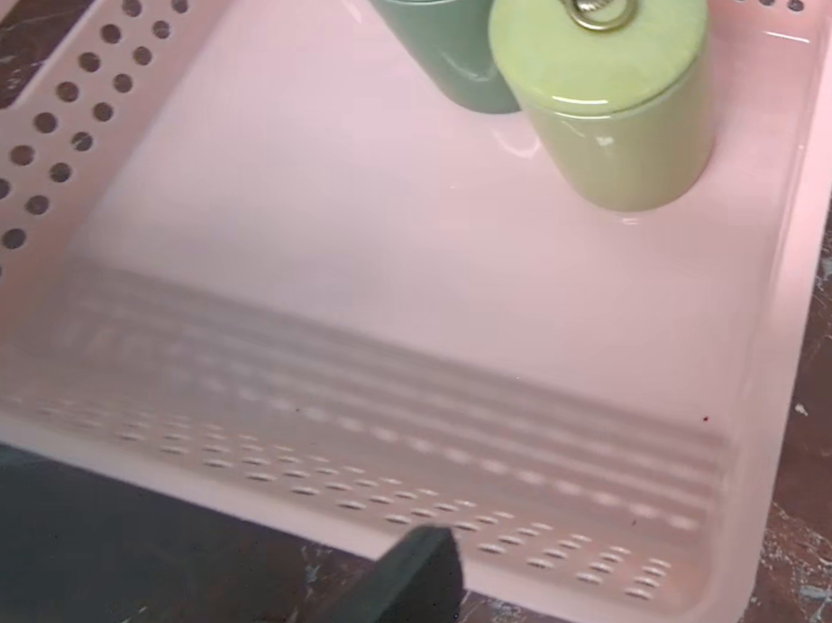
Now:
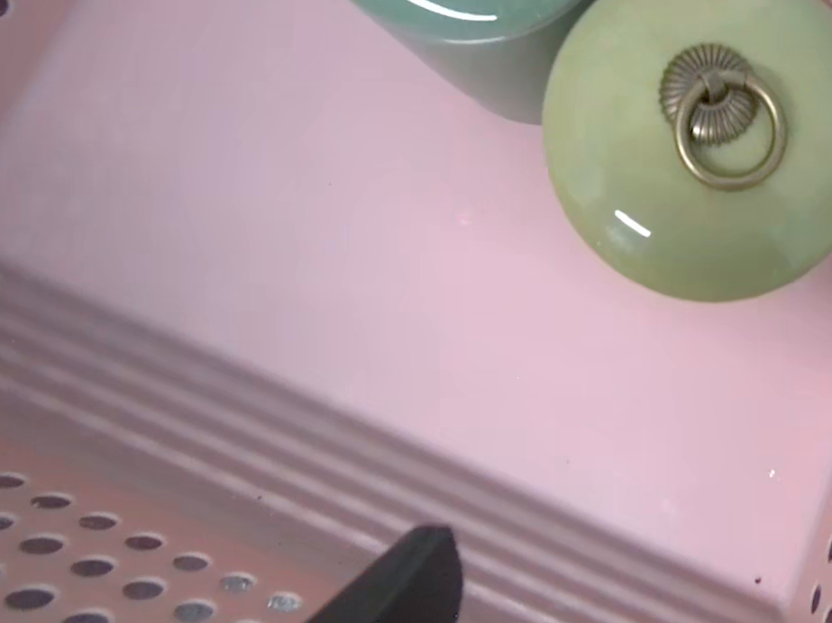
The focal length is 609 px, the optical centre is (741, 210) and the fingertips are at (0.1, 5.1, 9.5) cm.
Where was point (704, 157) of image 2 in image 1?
[586, 17]
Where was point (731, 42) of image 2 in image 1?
out of view
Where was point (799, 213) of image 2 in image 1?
[651, 45]
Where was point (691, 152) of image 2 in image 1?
[579, 16]
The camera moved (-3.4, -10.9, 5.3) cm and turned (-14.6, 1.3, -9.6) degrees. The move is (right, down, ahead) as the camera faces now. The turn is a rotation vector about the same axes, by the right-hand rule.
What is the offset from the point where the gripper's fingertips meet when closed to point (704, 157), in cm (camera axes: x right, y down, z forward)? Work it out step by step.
Match in image 1: (586, 17)
Lens distortion: small
Without the rotation = (586, 17) rotated by (14.6, -1.3, 9.6) degrees = (603, -204)
Disparity in y = -204 - 157 = -361 px
Pixels from centre = -204 - 210 = -414 px
Depth = (focal length · move down - pixels from centre · move ahead) / disparity = (609 · (-10.9) - (-414) · 5.3) / (-361) = (-6638.1 - (-2194.2)) / (-361) = -4443.9 / (-361) = 12.3 cm
Right of the camera = (x - centre x) · depth / focal length = (704 - 741) · 12.3 / 609 = -0.7 cm
Down from the camera = (y - centre y) · depth / focal length = (157 - 210) · 12.3 / 609 = -1.1 cm
Offset = (right, down, depth) - fingertips = (-0.7, -1.1, 12.3) - (0.1, 5.1, 9.5) = (-0.8, -6.2, 2.8) cm
Would closing now pinch that exact spot? no
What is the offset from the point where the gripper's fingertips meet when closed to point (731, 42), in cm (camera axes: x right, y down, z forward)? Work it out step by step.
Match in image 1: out of view, so can't triangulate
Depth by eye ≈ 13.6 cm
Right of the camera ≈ -0.2 cm
Down from the camera ≈ -3.5 cm
Offset = (right, down, depth) - fingertips = (-0.2, -3.5, 13.6) - (0.1, 5.1, 9.5) = (-0.3, -8.6, 4.1) cm
Would closing now pinch that exact spot? no
